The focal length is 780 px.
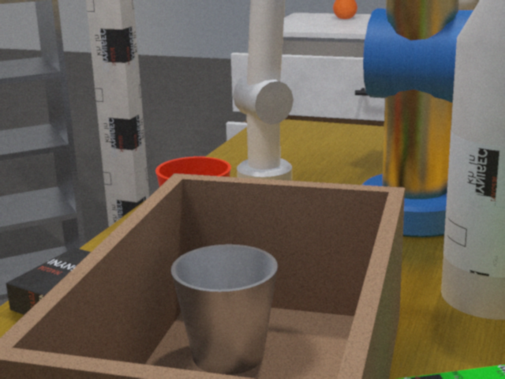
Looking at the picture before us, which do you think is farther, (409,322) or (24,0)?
(24,0)

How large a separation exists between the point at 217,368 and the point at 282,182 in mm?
163

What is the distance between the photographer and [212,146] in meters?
3.444

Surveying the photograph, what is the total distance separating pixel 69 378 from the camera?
1.333 feet

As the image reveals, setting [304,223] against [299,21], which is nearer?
[304,223]

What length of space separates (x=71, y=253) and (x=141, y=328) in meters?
0.180

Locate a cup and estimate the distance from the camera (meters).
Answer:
[228, 313], 0.571 meters

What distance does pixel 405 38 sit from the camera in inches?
30.99

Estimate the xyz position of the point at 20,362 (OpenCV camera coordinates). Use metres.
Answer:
(-0.122, 0.091, 0.411)

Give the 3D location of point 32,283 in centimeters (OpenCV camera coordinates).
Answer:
(-19.6, 8.4, 69.8)

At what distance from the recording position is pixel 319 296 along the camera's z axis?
680 mm

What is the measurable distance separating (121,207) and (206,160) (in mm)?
1465

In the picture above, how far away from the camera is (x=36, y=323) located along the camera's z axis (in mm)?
449

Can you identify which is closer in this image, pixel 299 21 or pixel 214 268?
pixel 214 268

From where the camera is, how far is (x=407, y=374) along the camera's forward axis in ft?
1.965

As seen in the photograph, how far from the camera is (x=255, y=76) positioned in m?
0.917

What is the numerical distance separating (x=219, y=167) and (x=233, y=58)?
0.874 meters

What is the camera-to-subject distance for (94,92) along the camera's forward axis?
176.65 inches
